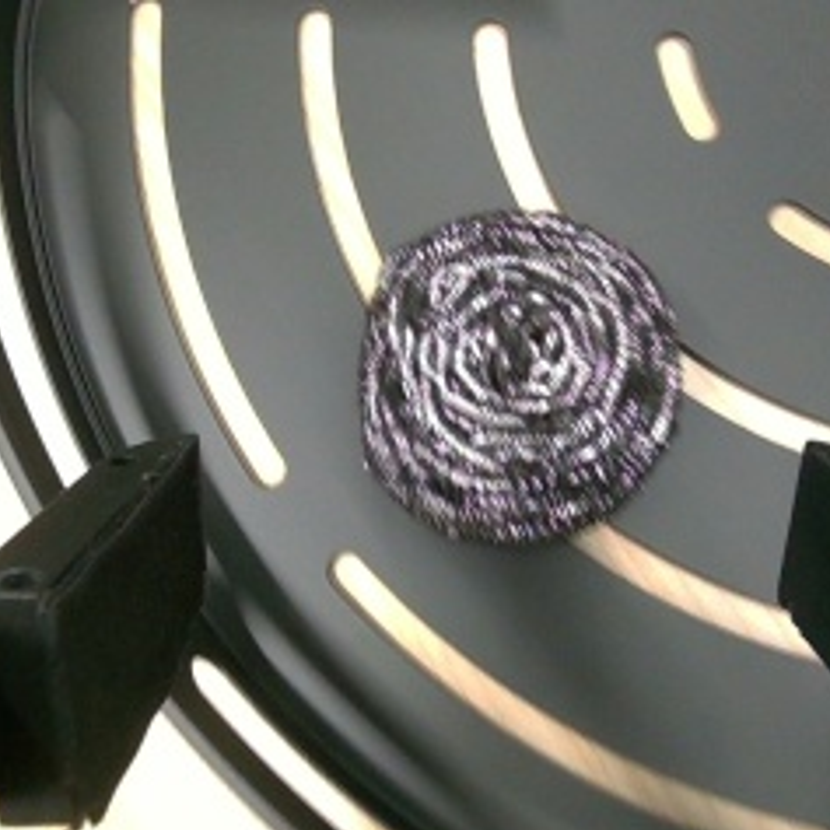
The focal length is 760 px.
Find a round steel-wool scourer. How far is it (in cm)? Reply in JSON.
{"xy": [520, 376], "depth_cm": 12.4}
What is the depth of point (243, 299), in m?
0.169
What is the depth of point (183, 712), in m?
0.149
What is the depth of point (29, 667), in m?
0.064
